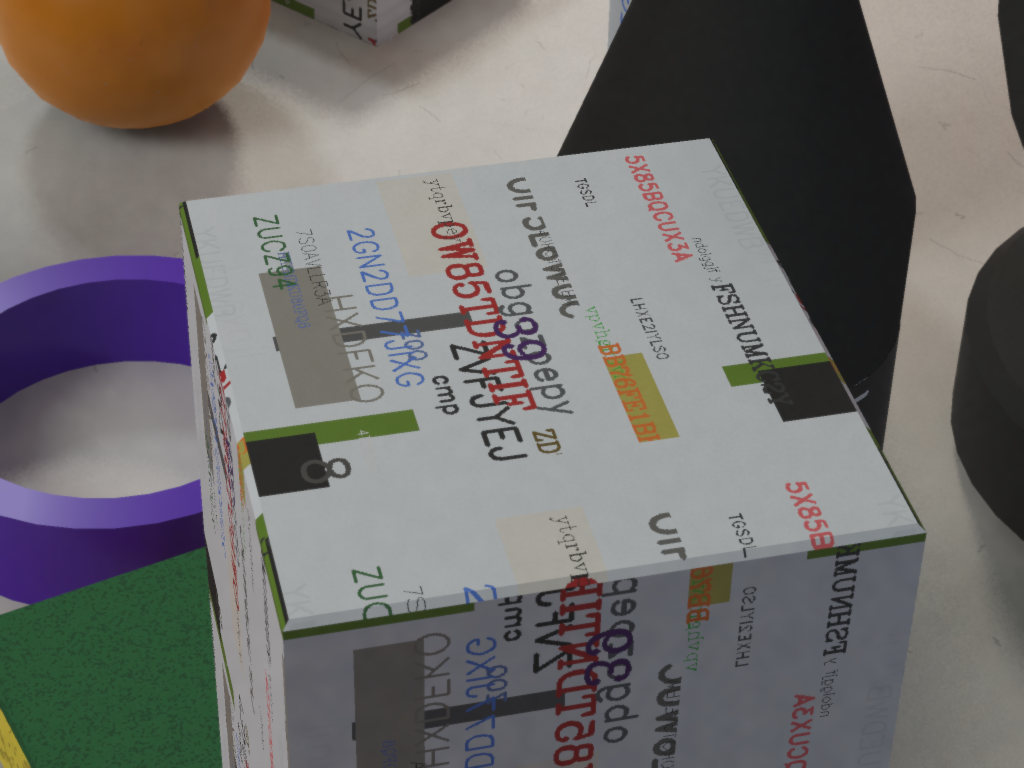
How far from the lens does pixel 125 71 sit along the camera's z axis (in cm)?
63.7

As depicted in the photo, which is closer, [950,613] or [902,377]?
[950,613]

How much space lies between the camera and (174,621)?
1.621 feet

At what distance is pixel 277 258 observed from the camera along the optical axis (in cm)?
29.8

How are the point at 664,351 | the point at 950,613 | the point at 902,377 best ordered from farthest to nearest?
the point at 902,377, the point at 950,613, the point at 664,351

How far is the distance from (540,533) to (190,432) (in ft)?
1.078

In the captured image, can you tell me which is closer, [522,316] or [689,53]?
[522,316]

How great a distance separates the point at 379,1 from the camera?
0.699 m

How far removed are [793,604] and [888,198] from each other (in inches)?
5.85

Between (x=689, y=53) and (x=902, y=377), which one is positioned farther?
(x=902, y=377)

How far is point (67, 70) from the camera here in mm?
639

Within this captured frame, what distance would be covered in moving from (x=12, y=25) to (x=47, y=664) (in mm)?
216

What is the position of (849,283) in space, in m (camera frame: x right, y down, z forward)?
(0.053, -0.016, 0.399)

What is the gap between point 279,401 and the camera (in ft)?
0.912

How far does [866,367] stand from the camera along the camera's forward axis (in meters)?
0.415

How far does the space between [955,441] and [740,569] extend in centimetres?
32.5

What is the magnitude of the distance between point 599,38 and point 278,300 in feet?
1.423

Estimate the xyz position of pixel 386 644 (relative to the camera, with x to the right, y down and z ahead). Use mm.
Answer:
(-13, 26, 256)

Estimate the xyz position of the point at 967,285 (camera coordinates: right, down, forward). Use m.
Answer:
(0.112, -0.024, 0.631)

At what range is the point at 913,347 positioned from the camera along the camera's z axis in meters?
0.611

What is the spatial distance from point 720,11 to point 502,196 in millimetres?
84

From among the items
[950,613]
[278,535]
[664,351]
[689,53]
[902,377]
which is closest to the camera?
[278,535]

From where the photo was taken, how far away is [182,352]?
0.598 m
